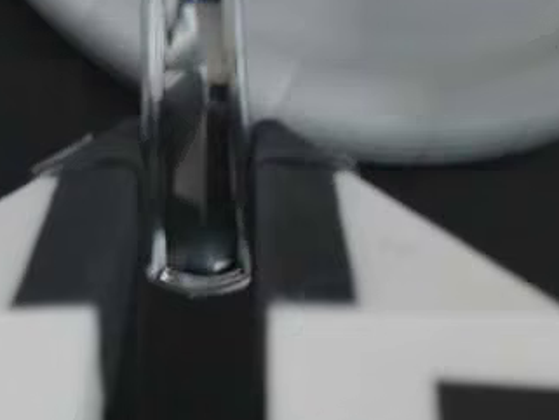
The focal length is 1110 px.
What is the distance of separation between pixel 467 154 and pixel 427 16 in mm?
43

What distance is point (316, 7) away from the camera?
1.020ft

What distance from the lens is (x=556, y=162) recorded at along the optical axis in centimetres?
31.9

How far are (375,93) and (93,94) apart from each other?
0.075 metres

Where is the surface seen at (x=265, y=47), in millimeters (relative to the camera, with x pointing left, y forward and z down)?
(4, 301, -44)

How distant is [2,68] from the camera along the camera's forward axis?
289 millimetres

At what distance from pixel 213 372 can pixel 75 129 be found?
0.072 meters

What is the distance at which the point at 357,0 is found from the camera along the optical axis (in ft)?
1.035

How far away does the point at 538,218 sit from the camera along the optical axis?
31.2cm

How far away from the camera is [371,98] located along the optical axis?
0.971 ft

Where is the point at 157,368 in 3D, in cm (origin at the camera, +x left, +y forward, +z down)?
(3.0, 27.7, 4.0)

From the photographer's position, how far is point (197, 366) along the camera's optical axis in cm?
27.9

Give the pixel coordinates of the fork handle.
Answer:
[194, 58]

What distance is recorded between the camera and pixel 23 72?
0.952ft

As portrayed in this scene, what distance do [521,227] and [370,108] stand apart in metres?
0.055
